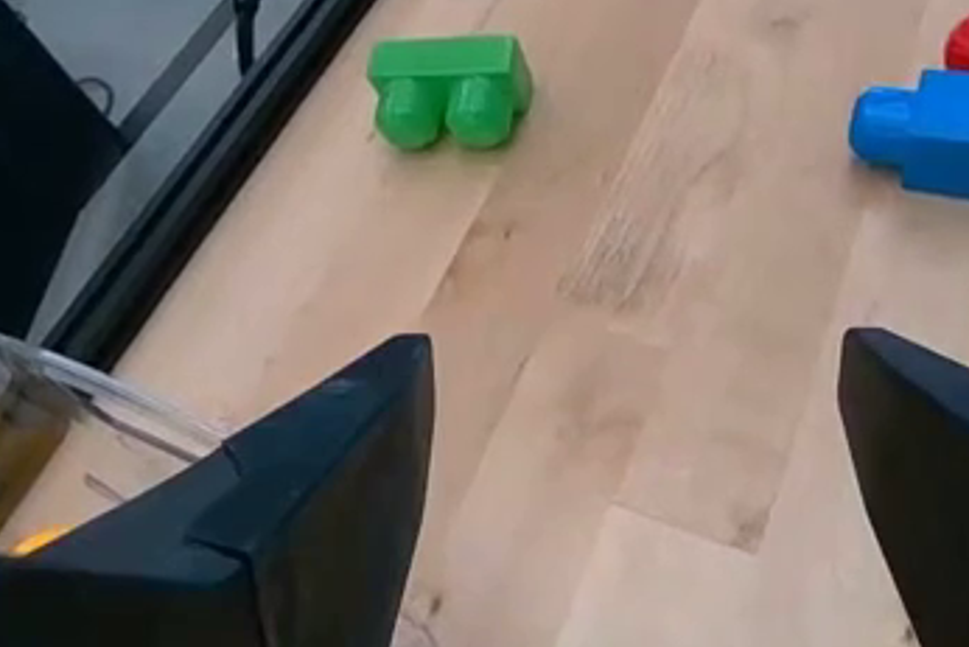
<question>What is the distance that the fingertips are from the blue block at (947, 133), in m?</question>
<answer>0.236 m</answer>
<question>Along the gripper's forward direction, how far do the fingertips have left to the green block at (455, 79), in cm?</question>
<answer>27.5 cm</answer>
